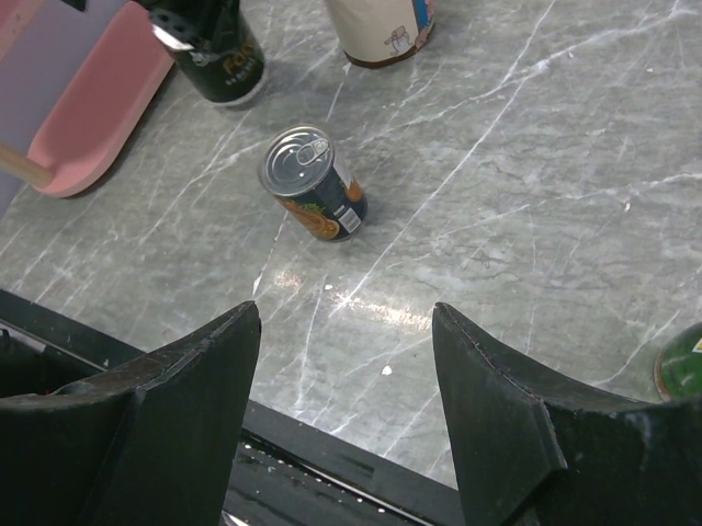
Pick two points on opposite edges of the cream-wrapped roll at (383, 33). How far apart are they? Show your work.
True size ≈ 10.9 cm
Endpoints: (337, 33), (428, 33)
Size in pixels = 428 − 337 = 91 px
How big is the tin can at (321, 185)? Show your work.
True size ≈ 12.1 cm
Endpoints: (274, 140), (361, 223)
Size in pixels = √((361 − 274)² + (223 − 140)²) = 120 px
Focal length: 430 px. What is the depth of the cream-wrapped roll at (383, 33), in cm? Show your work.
Depth = focal length × true size / size in pixels = 430 × 10.9 / 91 = 51.5 cm
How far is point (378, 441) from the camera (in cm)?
38.4
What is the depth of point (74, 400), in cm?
6.4
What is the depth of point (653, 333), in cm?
34.5
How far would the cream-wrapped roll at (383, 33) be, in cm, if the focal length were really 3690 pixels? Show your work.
Depth = focal length × true size / size in pixels = 3690 × 10.9 / 91 = 442.0 cm
